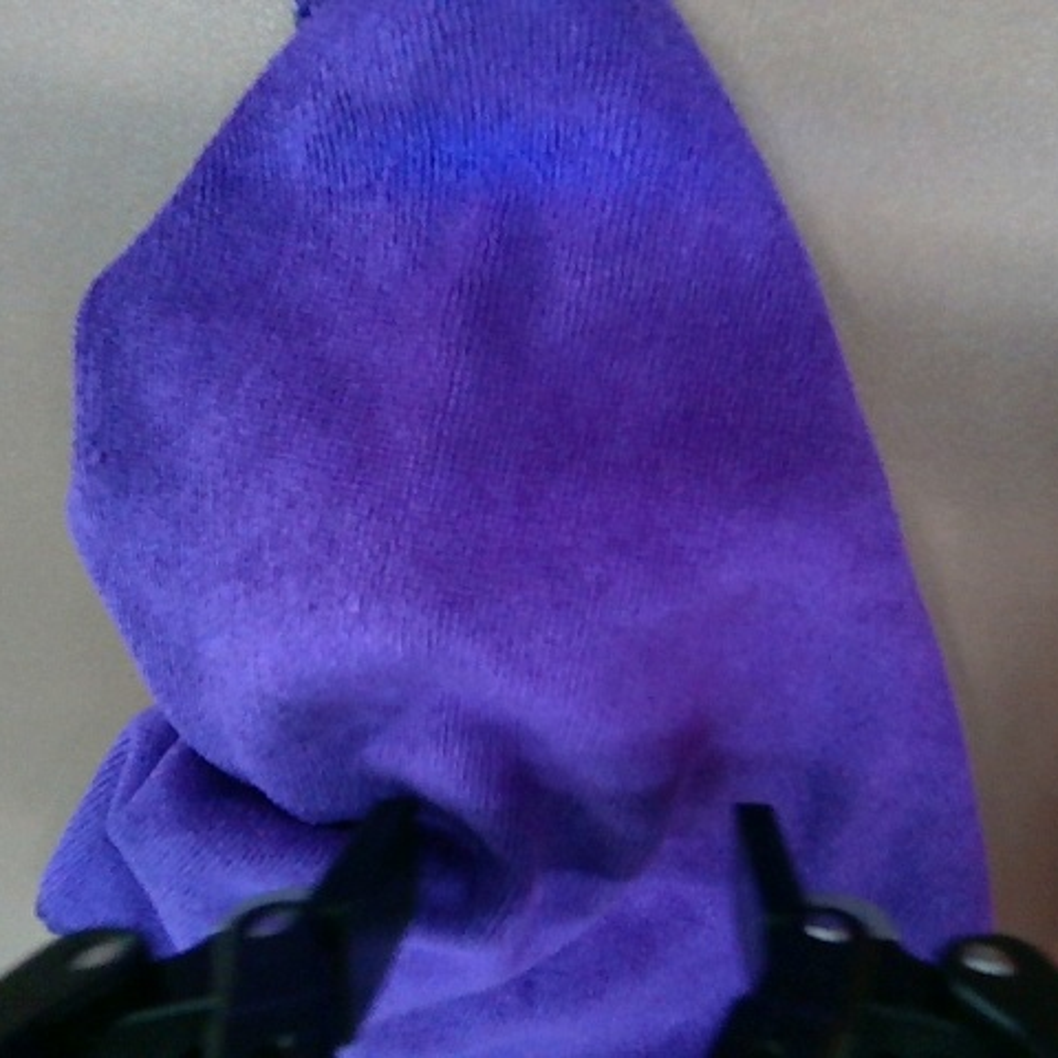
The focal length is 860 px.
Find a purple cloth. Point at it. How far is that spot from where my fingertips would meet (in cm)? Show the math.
Where the fingertips would meet: pixel (579, 843), depth: about 16.4 cm
Purple cloth: pixel (481, 497), depth: about 12.2 cm
Ahead = object depth - fingertip depth = 12.2 - 16.4 = -4.2 cm
Right of the fingertips: about -1.1 cm
Down from the fingertips: about -6.5 cm
Total distance = sqrt(ahead^2 + right^2 + down^2) = sqrt((-4.2)^2 + (-1.1)^2 + (-6.5)^2) = 7.8 cm
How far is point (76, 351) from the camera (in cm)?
12.3
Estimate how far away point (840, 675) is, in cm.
14.2
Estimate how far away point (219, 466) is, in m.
0.119
